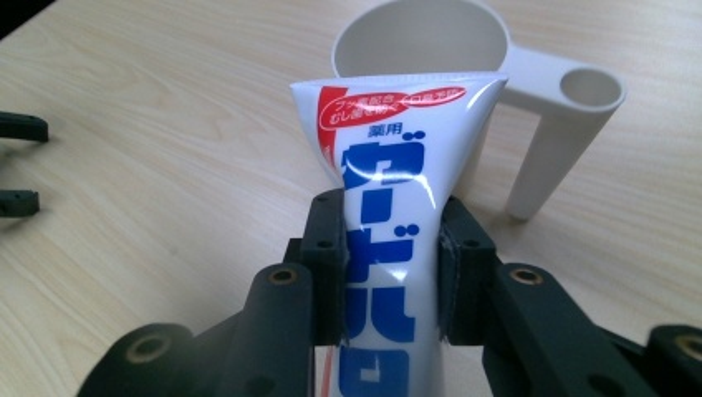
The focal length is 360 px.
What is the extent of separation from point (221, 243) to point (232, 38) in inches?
8.60

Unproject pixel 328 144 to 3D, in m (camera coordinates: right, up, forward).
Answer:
(-0.006, 0.014, 0.098)

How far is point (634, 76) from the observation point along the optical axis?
247 millimetres

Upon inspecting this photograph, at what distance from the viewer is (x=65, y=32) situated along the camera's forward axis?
0.409 meters

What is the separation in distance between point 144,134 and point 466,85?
0.292 metres

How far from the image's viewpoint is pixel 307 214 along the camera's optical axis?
0.236m

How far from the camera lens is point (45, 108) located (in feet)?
1.129

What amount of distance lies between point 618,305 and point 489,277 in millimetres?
153

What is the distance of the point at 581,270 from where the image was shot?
191 mm

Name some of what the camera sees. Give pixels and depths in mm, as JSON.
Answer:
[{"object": "toothpaste tube", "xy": [396, 240], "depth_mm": 87}]

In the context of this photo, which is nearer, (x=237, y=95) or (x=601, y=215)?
(x=601, y=215)

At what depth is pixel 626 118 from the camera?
232mm

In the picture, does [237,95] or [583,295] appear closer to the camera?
[583,295]

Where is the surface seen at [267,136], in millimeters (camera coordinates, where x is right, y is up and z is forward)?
(-64, 47, 276)

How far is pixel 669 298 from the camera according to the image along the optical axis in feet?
0.583

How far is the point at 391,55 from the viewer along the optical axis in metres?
0.190

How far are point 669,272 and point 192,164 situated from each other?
1.002ft
